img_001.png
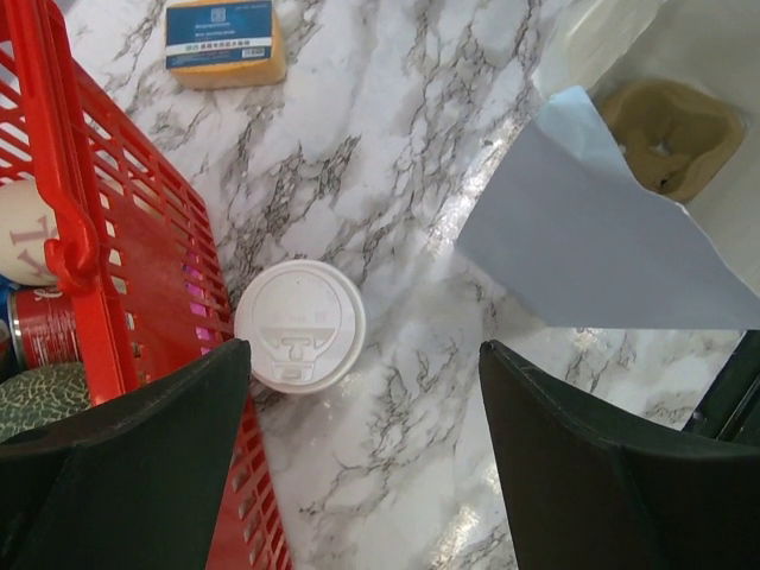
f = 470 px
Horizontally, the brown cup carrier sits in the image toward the right.
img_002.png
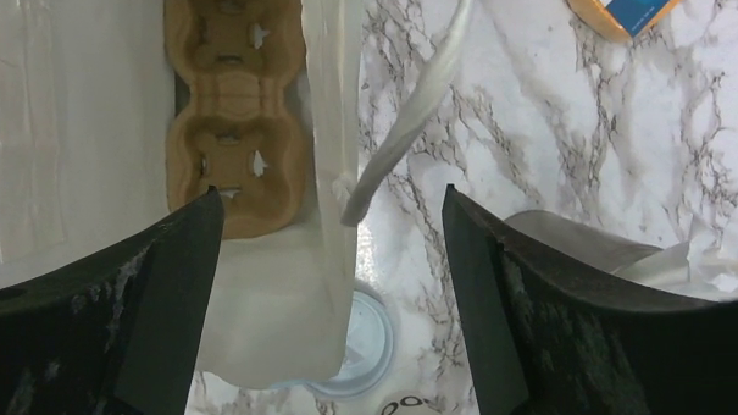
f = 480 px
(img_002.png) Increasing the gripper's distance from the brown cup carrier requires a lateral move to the right.
